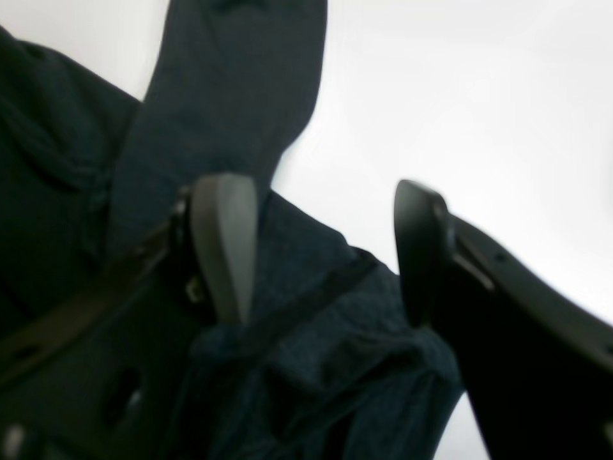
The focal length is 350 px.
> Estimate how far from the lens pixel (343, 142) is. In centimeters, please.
About 22.6 cm
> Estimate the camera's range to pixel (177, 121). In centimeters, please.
About 20.6 cm
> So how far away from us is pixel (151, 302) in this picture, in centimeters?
About 7.4 cm
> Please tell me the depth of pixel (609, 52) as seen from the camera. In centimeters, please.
About 28.1 cm
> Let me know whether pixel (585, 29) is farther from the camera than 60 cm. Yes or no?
No
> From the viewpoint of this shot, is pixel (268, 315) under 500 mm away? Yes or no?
Yes
